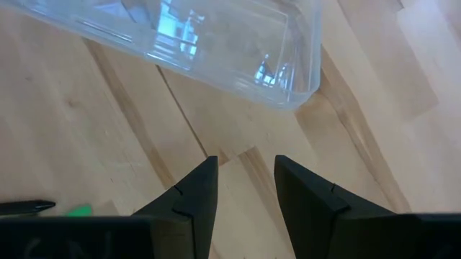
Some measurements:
What is the remaining forward travel for the fingers to reach the black pen? Tell me briefly.
6.3 centimetres in the pointing direction.
Left or right: where is the black pen relative to the jaws? Answer in a sentence.
The answer is left.
State the up/down offset of the black pen from the gripper's pointing line in the gripper frame. Answer in a sentence.
Shift 7.5 centimetres down to line up.
